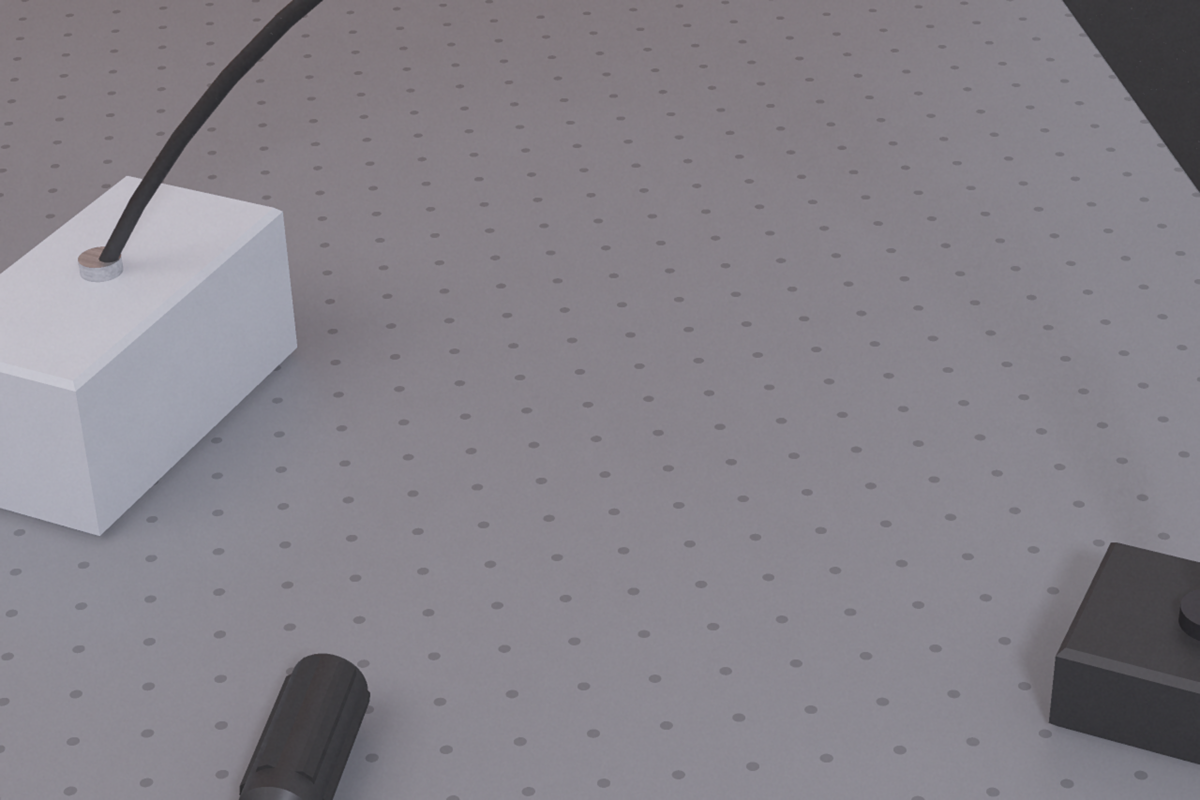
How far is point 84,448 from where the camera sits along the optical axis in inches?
28.28

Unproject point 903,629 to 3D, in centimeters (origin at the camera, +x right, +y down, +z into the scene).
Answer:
(8.5, 6.5, 69.3)

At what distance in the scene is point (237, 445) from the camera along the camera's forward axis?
0.777 m

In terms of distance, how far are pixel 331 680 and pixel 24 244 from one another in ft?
0.998

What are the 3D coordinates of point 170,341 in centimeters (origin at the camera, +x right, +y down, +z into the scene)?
(-13.0, -1.8, 74.8)

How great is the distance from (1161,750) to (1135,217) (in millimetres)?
291

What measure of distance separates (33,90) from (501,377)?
0.294 metres

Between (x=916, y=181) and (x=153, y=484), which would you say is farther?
(x=916, y=181)

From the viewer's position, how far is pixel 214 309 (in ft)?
2.518

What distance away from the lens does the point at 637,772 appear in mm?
646

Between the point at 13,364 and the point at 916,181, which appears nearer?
the point at 13,364

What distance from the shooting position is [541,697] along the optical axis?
0.673 metres

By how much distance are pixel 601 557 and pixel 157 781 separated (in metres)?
0.149

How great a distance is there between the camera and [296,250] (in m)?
0.879

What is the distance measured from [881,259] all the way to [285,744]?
0.327m

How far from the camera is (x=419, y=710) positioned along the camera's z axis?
2.195ft

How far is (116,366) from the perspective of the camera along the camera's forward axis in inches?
28.51

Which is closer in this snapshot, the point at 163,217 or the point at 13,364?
the point at 13,364

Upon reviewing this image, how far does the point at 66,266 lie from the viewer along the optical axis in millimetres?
763

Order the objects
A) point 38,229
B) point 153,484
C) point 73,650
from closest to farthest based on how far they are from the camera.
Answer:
point 73,650 < point 153,484 < point 38,229

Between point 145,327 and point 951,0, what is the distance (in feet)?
1.456

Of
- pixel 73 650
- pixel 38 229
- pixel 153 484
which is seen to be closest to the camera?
pixel 73 650

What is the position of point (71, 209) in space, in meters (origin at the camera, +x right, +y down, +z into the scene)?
(-0.194, -0.070, 0.909)
